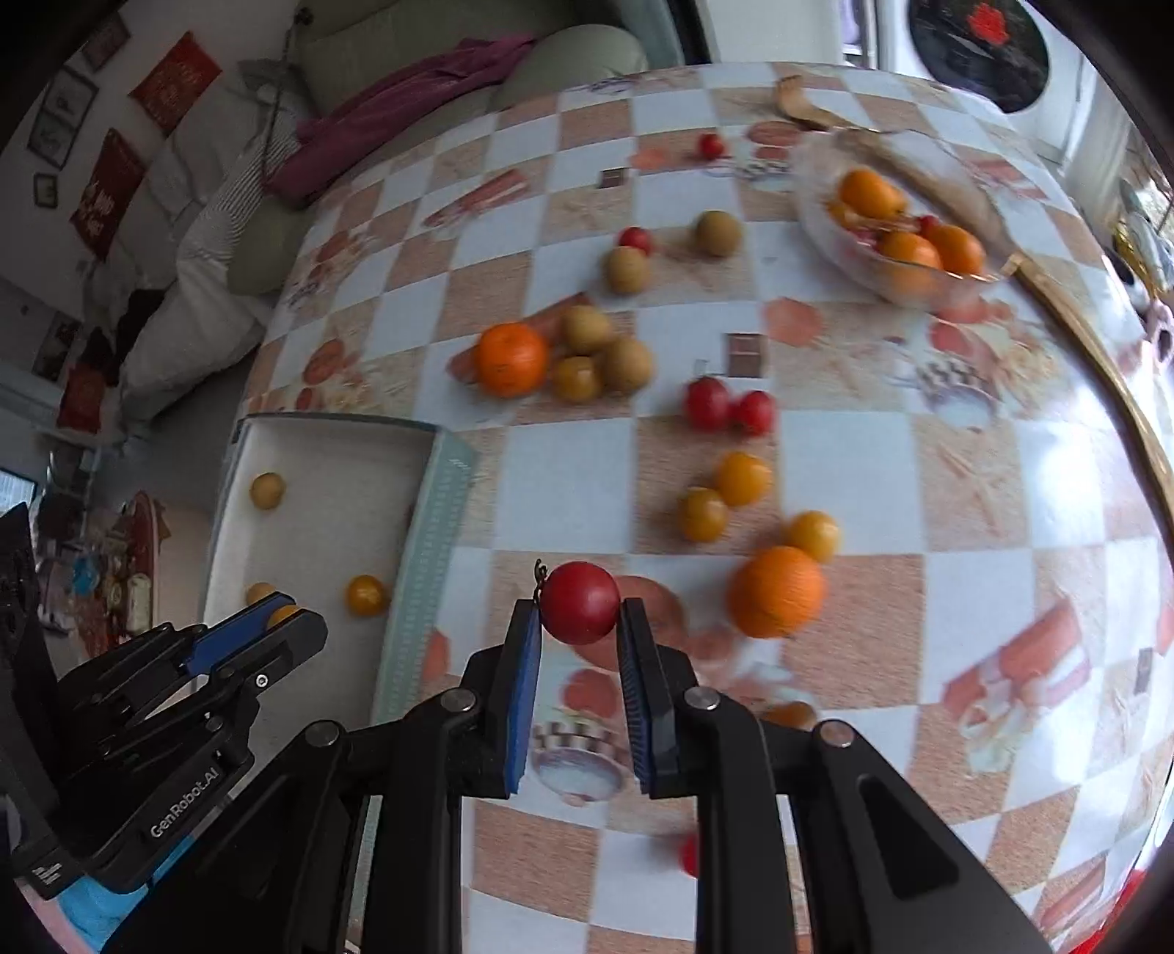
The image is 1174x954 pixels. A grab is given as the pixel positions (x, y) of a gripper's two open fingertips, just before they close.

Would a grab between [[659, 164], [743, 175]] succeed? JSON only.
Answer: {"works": false, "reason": "misses"}

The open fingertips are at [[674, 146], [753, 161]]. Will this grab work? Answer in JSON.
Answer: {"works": true}

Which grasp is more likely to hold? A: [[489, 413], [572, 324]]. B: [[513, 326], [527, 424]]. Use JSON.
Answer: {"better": "B", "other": "blocked"}

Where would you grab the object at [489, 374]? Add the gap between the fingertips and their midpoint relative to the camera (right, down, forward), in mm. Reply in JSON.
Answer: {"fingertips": [[516, 317], [529, 434]], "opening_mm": 75, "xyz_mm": [-28, -66, 222]}

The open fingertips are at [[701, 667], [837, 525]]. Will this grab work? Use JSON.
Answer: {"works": true}

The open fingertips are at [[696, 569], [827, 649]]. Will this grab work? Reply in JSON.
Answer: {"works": true}

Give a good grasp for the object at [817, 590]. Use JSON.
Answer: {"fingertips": [[748, 532], [796, 658]]}

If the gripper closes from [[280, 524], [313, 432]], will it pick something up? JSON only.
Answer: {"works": false, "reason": "slips"}

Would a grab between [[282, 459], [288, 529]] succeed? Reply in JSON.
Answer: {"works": true}

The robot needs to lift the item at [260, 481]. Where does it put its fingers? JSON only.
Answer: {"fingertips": [[271, 528], [289, 463]]}

